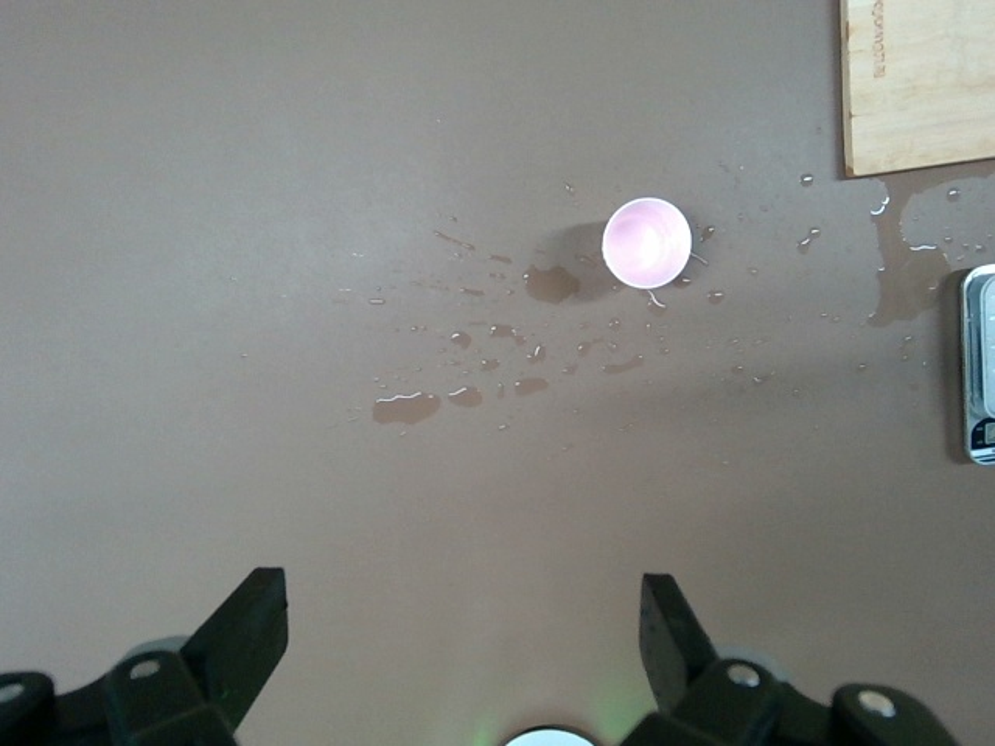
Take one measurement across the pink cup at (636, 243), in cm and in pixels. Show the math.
Actual size ≈ 8.3 cm
Opposite edges: (602, 243), (691, 243)
Size in pixels = 691 − 602 = 89 px
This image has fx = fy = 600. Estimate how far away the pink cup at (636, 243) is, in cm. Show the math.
Distance from the camera = focal length × actual size ÷ size in pixels = 600 × 8.3 ÷ 89 = 56.0 cm
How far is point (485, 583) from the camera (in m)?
0.68
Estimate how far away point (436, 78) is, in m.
0.58
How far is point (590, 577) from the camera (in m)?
0.68
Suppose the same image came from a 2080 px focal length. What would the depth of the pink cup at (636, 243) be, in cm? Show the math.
Distance from the camera = focal length × actual size ÷ size in pixels = 2080 × 8.3 ÷ 89 = 194.0 cm
